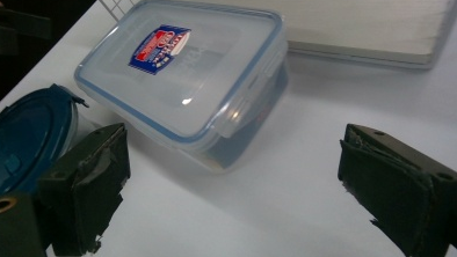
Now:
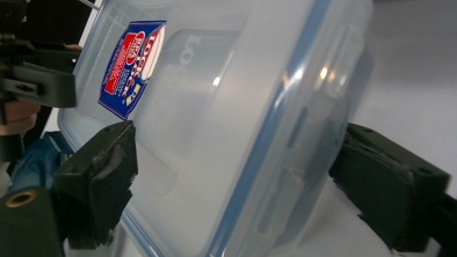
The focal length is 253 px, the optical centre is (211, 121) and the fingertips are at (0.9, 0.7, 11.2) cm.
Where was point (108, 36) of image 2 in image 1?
[139, 29]
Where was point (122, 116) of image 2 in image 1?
[152, 72]
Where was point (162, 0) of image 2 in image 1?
[187, 18]
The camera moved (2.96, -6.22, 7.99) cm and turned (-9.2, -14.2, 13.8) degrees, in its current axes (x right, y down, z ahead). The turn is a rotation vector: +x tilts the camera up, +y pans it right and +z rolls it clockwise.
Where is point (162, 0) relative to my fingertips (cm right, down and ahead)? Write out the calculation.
In image 1: (187, 18)
Lens distortion: small
With the camera's turn undone = (187, 18) rotated by (9.2, 14.2, -13.8) degrees = (219, -30)
Shift in x = 219 - 162 = 57 px
Pixels from centre = 219 - 211 = 8 px
Depth = (focal length * move right - pixels from centre * move ahead) / shift = (253 * 2.96 - 8 * 7.99) / 57 = (748.88 - 63.92) / 57 = 684.96 / 57 = 12.0 cm
Right of the camera = (x - centre x) * depth / focal length = (162 - 211) * 12.0 / 253 = -2.3 cm
Down from the camera = (y - centre y) * depth / focal length = (0 - 121) * 12.0 / 253 = -5.7 cm
Offset = (right, down, depth) - fingertips = (-2.3, -5.7, 12.0) - (0.9, 0.7, 11.2) = (-3.2, -6.4, 0.8) cm
Would the fingertips close on that exact spot? no
